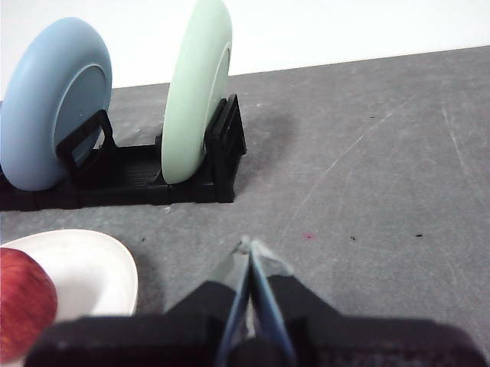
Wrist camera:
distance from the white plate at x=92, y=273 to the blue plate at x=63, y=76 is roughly 186 millimetres
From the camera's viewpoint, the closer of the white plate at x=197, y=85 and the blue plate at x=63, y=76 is the white plate.
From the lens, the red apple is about 227 millimetres away.
